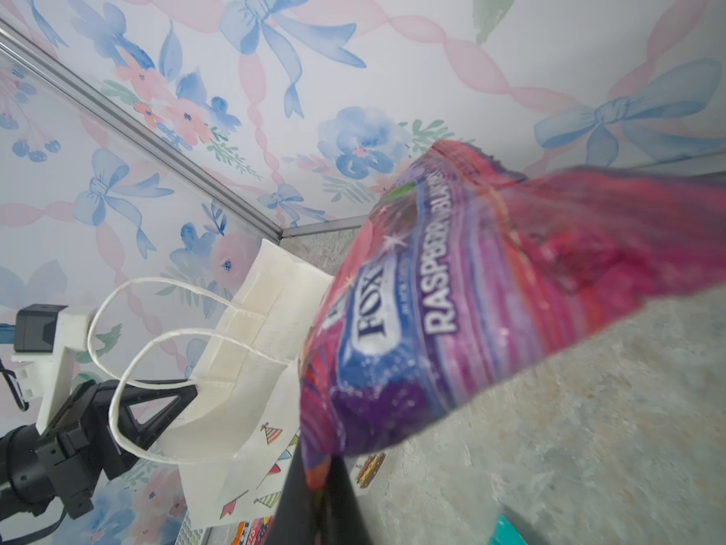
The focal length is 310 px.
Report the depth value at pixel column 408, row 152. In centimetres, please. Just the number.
49.1

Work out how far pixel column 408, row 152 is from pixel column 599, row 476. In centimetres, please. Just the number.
42.2

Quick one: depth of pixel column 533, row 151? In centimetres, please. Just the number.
44.3

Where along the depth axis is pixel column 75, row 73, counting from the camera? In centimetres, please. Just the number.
47.8

